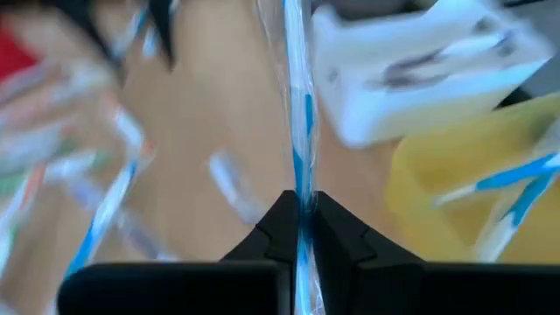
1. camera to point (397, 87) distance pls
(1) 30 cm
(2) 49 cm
(1)
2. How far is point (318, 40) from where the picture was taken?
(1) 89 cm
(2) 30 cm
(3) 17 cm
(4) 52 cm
(2)
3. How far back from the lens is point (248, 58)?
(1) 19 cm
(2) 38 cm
(2)
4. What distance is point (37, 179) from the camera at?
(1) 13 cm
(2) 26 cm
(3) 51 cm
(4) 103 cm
(2)
